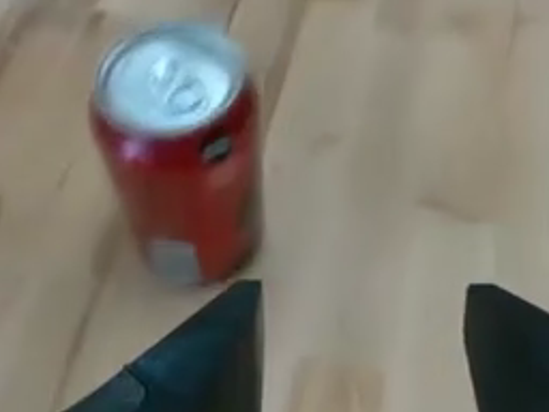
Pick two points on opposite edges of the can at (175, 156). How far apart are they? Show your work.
True span ≈ 5.9 cm
Edge pixels: (112, 178), (259, 129)
Span in the image = √((259 − 112)² + (178 − 129)²) = 155 px
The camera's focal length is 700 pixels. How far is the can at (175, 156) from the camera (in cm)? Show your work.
Depth = focal length × true span ÷ span in the image = 700 × 5.9 ÷ 155 = 26.6 cm
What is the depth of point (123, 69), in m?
0.26
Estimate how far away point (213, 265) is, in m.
0.32
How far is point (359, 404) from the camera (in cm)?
31.3
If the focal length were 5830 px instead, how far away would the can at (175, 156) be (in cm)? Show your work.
Depth = focal length × true span ÷ span in the image = 5830 × 5.9 ÷ 155 = 221.9 cm
